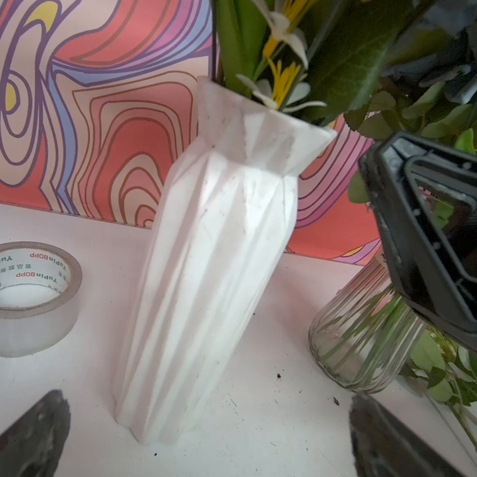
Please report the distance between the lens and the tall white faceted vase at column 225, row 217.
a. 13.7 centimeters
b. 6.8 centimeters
a. 13.7 centimeters
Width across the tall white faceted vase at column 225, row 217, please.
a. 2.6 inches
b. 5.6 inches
a. 2.6 inches
